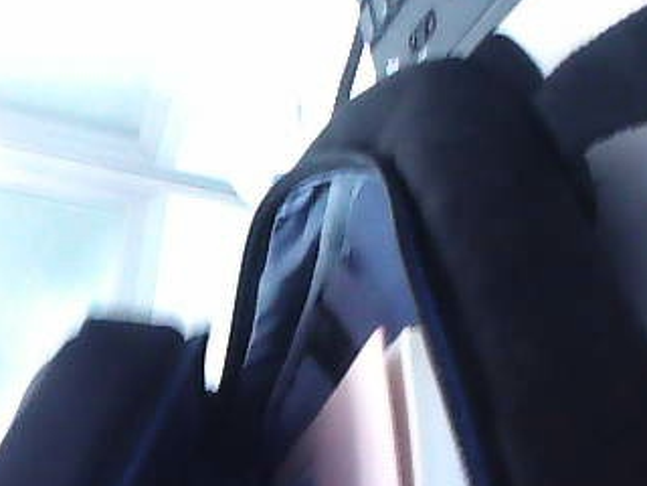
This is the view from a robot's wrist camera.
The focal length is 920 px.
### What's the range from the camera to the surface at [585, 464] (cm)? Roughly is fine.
14 cm

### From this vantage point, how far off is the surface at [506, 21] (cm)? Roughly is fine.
32 cm

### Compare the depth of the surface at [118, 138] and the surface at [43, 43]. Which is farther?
the surface at [118, 138]

